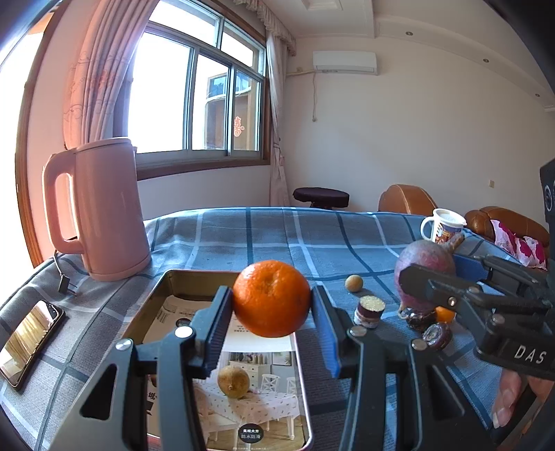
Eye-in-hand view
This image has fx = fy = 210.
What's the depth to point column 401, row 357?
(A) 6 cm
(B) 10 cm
A
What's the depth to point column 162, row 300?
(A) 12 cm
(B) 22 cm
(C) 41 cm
B
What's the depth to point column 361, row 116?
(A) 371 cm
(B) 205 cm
B
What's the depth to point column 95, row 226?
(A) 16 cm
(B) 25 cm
B
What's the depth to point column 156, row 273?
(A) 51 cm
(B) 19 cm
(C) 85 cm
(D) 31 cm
D
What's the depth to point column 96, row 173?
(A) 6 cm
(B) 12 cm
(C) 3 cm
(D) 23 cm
D
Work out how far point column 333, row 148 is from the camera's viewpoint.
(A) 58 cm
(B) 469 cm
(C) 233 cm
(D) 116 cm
C
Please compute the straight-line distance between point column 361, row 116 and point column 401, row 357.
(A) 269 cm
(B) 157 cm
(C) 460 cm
A
